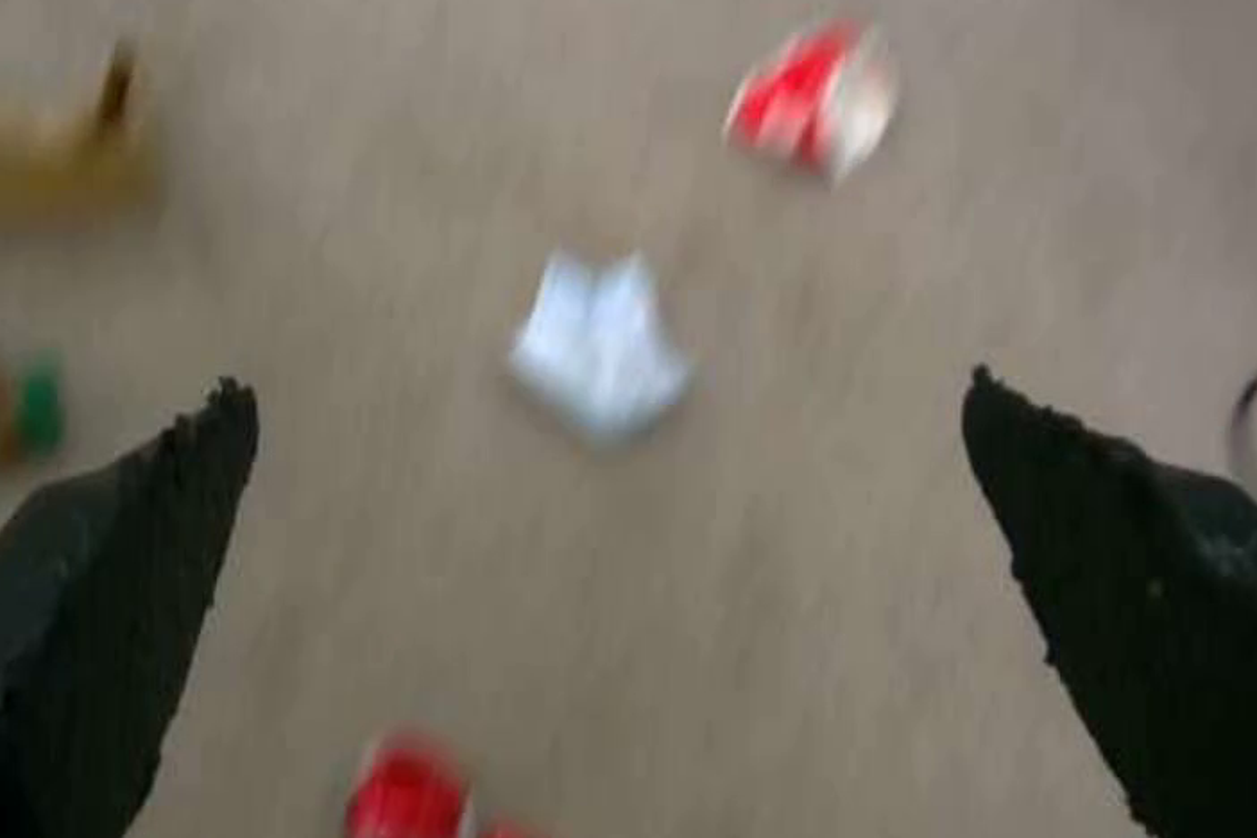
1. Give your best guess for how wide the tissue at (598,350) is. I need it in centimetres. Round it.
11cm
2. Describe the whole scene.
Two dark gripper fingers reach in from the left and right over a plain grey-brown surface, with a crumpled whitish piece like tissue or paper between them. A red and white object lies toward the top right, something red is cut off at the bottom, and yellowish and green items show at the left edge. The picture is blurry, as if the camera was moving.
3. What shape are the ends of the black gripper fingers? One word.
Pointed
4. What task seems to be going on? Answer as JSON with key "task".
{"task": "picking up scattered items from a surface"}
